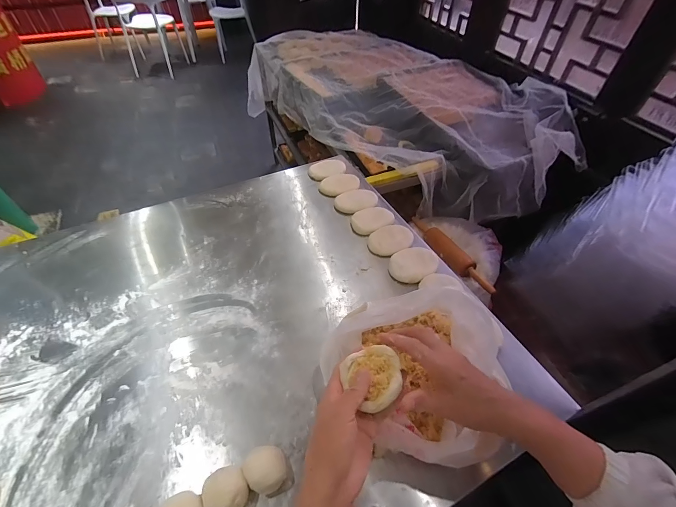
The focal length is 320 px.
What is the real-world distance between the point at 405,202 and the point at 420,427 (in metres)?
1.074

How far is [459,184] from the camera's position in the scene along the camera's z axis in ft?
3.228

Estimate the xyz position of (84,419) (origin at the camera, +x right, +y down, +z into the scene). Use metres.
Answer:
(-0.376, 0.246, 0.469)

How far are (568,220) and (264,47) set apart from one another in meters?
1.690

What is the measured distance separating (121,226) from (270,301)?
17.27 inches

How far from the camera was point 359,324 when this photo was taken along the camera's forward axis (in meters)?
0.473

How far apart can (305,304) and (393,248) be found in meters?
0.226

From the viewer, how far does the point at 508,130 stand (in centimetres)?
104.7

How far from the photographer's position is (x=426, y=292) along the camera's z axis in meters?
0.491

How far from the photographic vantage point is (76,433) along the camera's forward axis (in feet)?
1.499

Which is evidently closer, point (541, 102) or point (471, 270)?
point (471, 270)

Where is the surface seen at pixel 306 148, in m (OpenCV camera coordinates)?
(-0.162, -0.534, 1.613)

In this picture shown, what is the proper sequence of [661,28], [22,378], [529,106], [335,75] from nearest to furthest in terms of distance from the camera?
[22,378] < [661,28] < [529,106] < [335,75]

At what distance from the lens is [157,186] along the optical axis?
2.141m

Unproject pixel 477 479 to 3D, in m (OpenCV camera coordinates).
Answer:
(0.201, 0.325, 0.455)

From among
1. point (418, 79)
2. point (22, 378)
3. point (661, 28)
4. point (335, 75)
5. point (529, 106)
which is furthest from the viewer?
point (335, 75)

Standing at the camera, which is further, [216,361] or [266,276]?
[266,276]

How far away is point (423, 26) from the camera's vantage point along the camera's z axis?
5.371 feet

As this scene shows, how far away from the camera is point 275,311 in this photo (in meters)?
0.597

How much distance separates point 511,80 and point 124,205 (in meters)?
2.170

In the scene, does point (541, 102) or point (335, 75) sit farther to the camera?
point (335, 75)

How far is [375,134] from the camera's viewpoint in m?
1.087

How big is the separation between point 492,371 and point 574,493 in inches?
6.49
